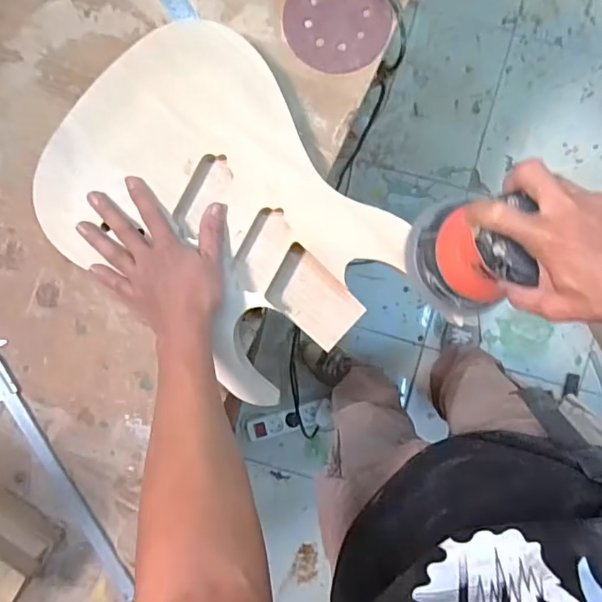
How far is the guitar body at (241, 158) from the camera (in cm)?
54.7
